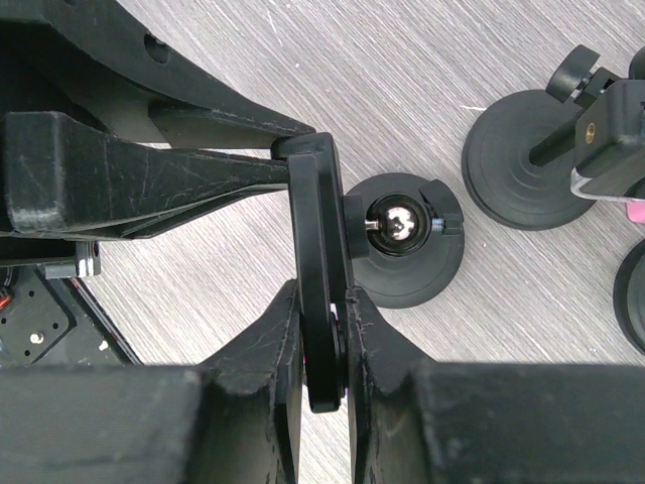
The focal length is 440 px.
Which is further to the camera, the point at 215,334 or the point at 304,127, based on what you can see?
the point at 215,334

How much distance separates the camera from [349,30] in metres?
0.381

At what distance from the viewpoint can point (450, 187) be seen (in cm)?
36.2

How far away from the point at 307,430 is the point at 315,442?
12mm

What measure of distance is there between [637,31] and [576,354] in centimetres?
26.2

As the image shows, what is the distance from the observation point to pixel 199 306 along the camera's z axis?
0.401m

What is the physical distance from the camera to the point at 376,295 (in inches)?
14.31

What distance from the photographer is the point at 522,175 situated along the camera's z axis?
33.4 cm

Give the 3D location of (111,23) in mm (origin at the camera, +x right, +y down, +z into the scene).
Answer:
(-51, -53, 106)

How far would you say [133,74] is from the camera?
0.371ft

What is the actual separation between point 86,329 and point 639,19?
21.68 inches

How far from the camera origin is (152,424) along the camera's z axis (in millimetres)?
32

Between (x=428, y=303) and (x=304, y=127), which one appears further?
(x=428, y=303)

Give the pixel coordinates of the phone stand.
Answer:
[406,264]

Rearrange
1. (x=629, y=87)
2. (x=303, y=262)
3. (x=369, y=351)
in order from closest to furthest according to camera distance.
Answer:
1. (x=369, y=351)
2. (x=303, y=262)
3. (x=629, y=87)

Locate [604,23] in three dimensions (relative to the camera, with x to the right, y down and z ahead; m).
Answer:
(0.228, -0.176, 0.342)

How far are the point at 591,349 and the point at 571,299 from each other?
42 mm

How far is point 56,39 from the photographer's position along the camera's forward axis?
9.3 centimetres
